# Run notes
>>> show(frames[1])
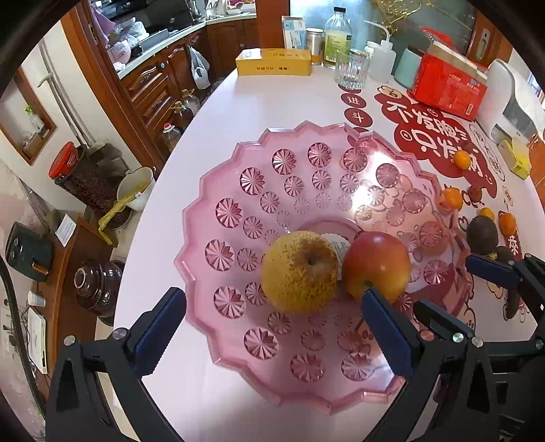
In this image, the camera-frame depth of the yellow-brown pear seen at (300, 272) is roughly 15.0cm.
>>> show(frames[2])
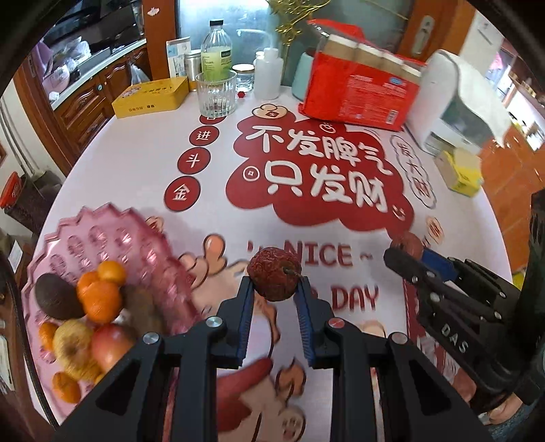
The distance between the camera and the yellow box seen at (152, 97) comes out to 34.5cm.
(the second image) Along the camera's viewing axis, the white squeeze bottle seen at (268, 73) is 37.2cm out.
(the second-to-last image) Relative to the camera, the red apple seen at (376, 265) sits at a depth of 15.8cm.
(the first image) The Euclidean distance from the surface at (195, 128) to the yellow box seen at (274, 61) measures 27.1cm.
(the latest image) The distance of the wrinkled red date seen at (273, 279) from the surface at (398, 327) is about 23.1cm.
